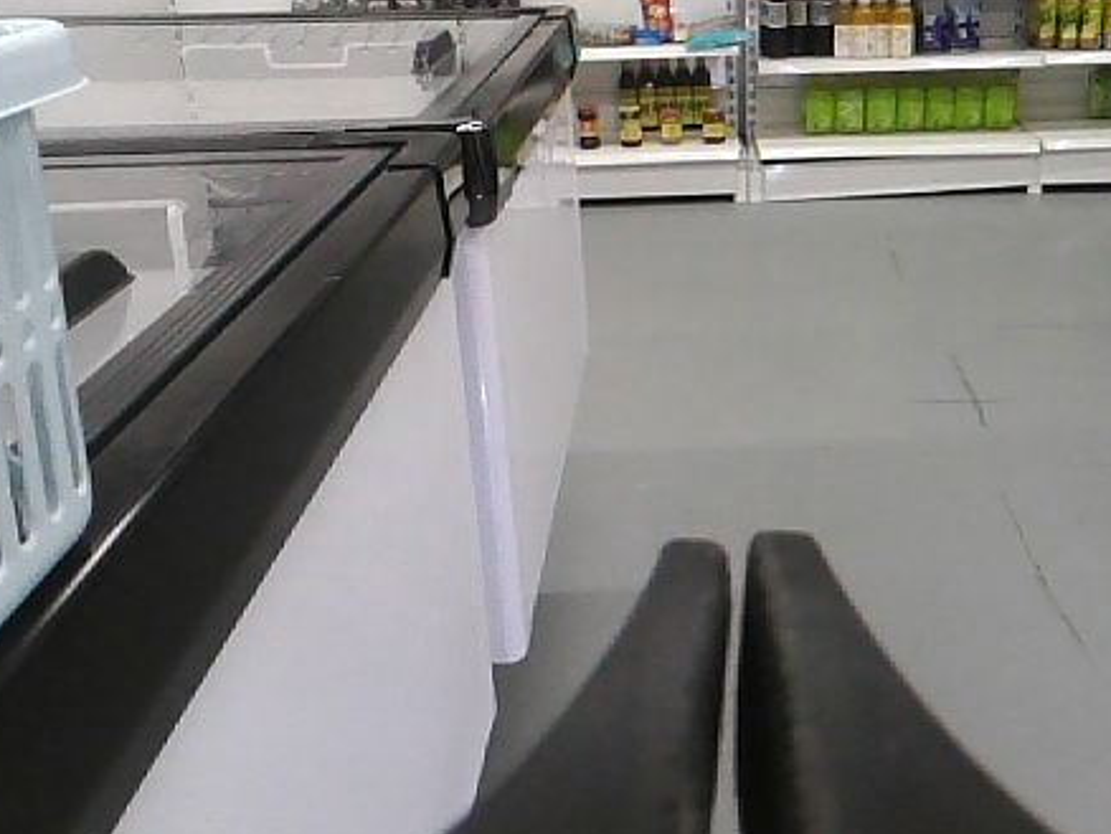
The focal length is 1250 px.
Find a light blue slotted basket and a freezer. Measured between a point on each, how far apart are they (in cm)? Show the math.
Light blue slotted basket: pixel (11, 338), depth: about 34.0 cm
Freezer: pixel (244, 300), depth: about 63.3 cm
Difference across the image: about 5.5 cm
Depth difference = 63.3 - 34.0 = 29.3 cm
Distance = sqrt(difference across the image^2 + depth difference^2) = sqrt(5.5^2 + 29.3^2) = 29.8 cm
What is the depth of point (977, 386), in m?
2.62
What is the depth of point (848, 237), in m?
3.64
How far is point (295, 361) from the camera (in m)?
0.58
